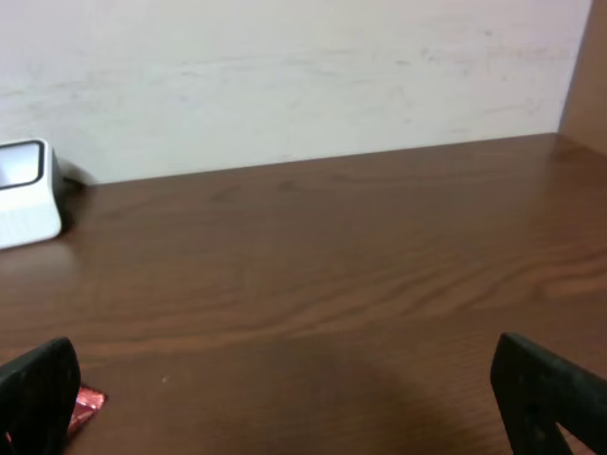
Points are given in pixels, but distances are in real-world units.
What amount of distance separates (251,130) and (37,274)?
31.3 cm

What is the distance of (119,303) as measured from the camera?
1.142 feet

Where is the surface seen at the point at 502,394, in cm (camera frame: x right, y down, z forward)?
(4.5, 3.8, 9.6)

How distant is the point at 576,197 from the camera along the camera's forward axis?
0.46 metres

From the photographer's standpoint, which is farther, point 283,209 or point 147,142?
point 147,142

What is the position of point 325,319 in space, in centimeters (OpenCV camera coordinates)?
(1.7, 7.2, 32.3)

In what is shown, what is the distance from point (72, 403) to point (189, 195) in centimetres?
44.6

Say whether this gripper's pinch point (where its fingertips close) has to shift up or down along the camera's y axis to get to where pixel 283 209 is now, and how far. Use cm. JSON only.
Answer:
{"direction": "up", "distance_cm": 5.6}

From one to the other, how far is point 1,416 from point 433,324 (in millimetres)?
291

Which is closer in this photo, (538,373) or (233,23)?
(538,373)

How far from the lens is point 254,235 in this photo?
1.410 feet

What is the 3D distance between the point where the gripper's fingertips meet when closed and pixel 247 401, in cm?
18.9

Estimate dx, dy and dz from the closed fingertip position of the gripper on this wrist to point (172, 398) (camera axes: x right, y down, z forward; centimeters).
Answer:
(-8.1, 7.9, 17.2)

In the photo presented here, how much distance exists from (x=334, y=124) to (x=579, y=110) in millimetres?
344

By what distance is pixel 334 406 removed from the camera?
10.18 inches

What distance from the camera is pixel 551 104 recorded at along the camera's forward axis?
0.61m

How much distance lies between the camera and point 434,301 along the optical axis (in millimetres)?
334

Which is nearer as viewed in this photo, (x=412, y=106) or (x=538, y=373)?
(x=538, y=373)

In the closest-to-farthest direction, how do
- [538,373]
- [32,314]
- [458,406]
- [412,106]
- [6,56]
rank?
[538,373] < [458,406] < [32,314] < [6,56] < [412,106]

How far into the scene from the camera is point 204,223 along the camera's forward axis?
0.46 meters

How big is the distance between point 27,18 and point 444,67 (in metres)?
0.52

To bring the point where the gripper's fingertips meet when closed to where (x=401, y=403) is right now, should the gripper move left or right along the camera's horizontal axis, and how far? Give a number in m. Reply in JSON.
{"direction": "right", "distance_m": 0.067}

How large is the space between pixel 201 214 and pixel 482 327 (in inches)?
12.30

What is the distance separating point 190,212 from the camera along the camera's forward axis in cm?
47.7

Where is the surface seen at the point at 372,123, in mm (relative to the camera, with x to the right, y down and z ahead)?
(96, -147, 584)

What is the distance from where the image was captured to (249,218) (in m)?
0.46

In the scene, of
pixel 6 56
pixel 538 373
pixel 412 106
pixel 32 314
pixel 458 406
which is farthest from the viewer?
pixel 412 106
